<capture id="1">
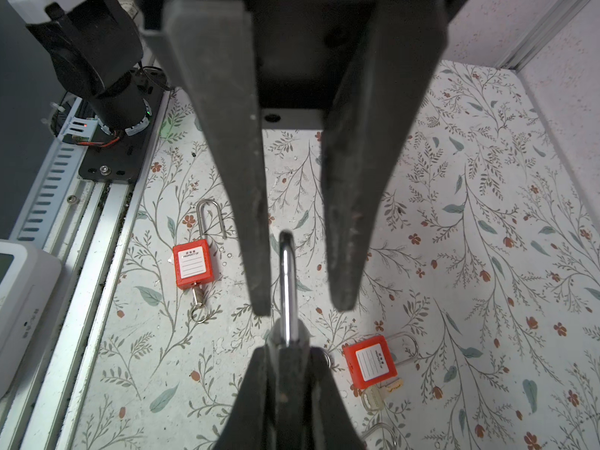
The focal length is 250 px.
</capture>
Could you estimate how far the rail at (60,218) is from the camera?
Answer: About 0.294 m
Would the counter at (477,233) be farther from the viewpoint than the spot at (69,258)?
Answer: Yep
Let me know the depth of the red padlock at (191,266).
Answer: About 0.283 m
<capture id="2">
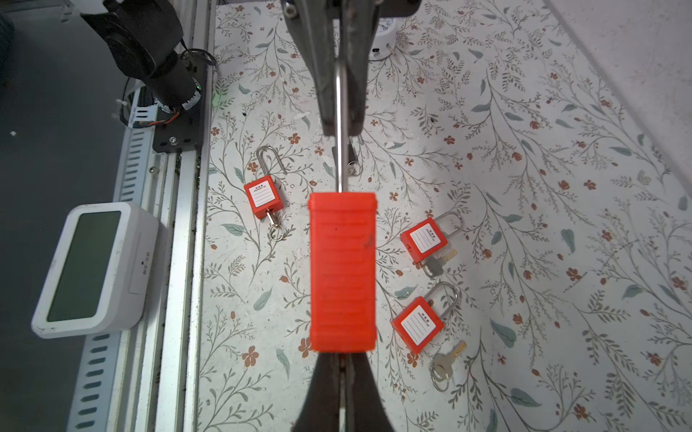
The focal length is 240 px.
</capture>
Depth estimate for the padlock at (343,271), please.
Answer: About 0.071 m
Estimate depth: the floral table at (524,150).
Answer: About 0.385 m
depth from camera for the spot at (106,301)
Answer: About 0.248 m
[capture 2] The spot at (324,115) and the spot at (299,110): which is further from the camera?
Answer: The spot at (299,110)
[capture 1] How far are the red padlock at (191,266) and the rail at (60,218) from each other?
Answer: About 0.177 m
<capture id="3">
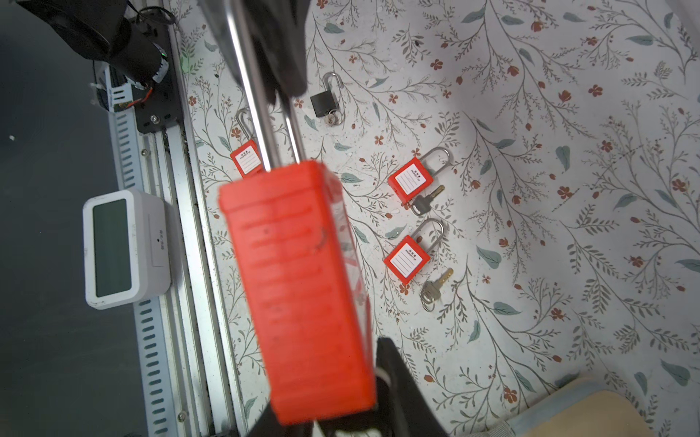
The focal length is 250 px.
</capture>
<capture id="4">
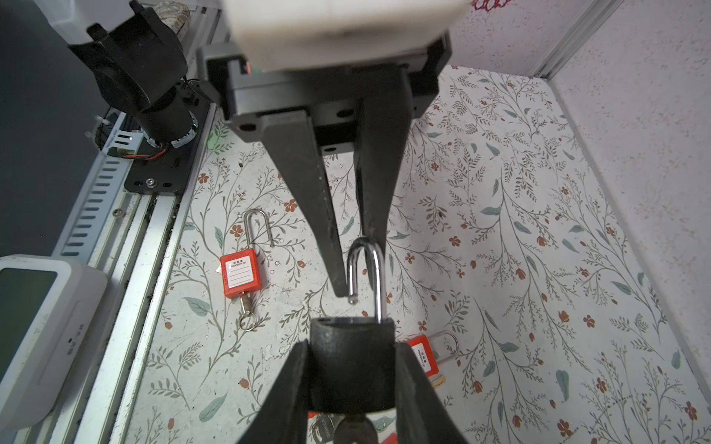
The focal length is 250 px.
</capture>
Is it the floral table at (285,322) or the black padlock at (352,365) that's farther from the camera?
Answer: The floral table
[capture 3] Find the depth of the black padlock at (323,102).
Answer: About 0.352 m
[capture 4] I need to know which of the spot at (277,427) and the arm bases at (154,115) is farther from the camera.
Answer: The arm bases at (154,115)
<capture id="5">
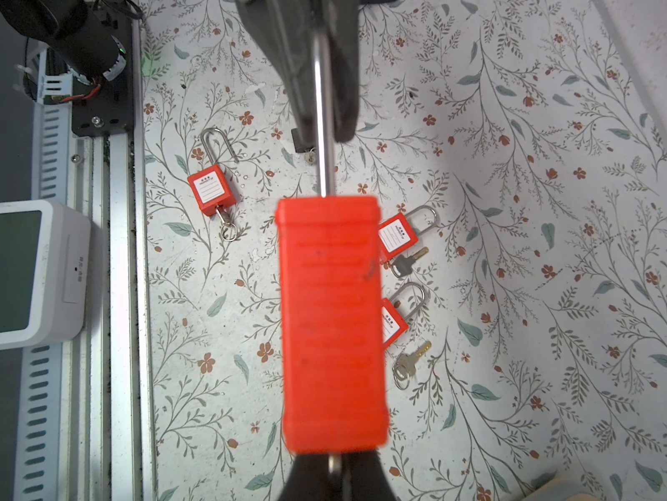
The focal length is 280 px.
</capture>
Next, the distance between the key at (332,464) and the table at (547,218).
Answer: About 0.413 m
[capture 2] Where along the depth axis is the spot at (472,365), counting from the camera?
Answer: About 0.275 m
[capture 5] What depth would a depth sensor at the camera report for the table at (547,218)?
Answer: About 0.357 m
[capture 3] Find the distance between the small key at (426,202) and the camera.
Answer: About 0.329 m
